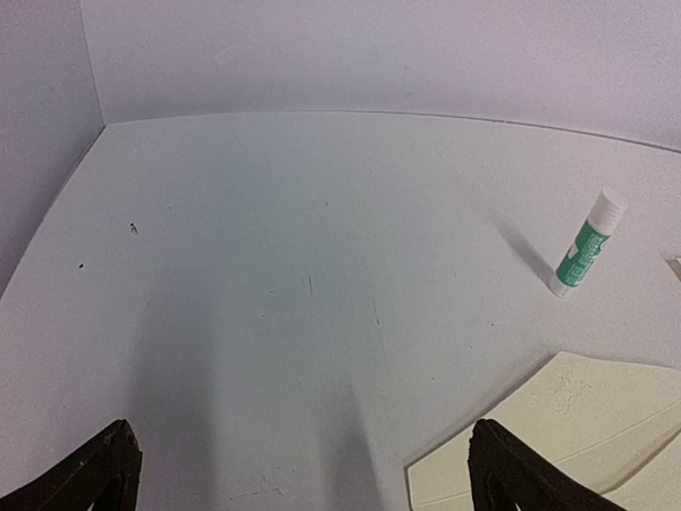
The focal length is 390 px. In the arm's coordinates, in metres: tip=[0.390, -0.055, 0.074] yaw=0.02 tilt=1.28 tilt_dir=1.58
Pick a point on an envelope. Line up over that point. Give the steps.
Envelope: at (602, 419)
Where the gripper would land: (300, 499)
Error right in the image ≈ 0.169 m
Error up in the image ≈ 0.021 m
Image right, in the arm's axes = (cos(yaw), sin(yaw)) = (cos(0.02), sin(0.02)) = (1.000, 0.020)
Image up, in the arm's axes = (-sin(yaw), cos(yaw)) = (-0.020, 1.000)
Move = error right × image right + error up × image up = 0.169 × (1.000, 0.020) + 0.021 × (-0.020, 1.000) = (0.169, 0.024) m
Goal = tip + move = (0.390, -0.055) + (0.169, 0.024) = (0.559, -0.031) m
Distance to move = √(0.169² + 0.024²) = 0.171 m
Lined up before the move (within 0.02 m)? 0.171 ≥ 0.02, so no
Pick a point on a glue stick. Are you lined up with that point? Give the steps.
Glue stick: at (604, 218)
Where the gripper would land: (300, 499)
Error right in the image ≈ 0.176 m
Error up in the image ≈ 0.114 m
Image right, in the arm's axes = (cos(yaw), sin(yaw)) = (cos(0.02), sin(0.02)) = (1.000, 0.020)
Image up, in the arm's axes = (-sin(yaw), cos(yaw)) = (-0.020, 1.000)
Move = error right × image right + error up × image up = 0.176 × (1.000, 0.020) + 0.114 × (-0.020, 1.000) = (0.174, 0.118) m
Goal = tip + move = (0.390, -0.055) + (0.174, 0.118) = (0.564, 0.063) m
Distance to move = √(0.174² + 0.118²) = 0.210 m
Lined up (within 0.02 m)? 0.210 ≥ 0.02, so no
